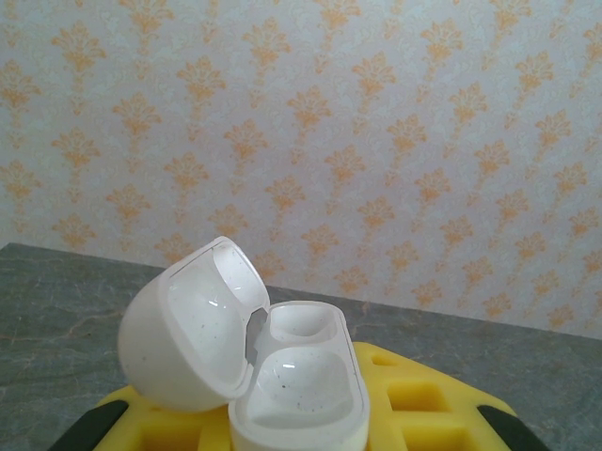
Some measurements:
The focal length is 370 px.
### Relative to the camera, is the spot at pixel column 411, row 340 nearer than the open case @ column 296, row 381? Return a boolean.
false

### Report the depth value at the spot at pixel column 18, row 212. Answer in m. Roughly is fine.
0.51 m

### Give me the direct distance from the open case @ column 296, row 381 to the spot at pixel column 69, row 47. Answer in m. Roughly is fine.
0.52 m

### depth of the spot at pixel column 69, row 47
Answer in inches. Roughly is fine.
17 in

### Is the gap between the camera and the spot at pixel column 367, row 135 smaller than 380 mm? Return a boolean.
false

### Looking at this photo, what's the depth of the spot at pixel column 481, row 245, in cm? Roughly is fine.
61 cm

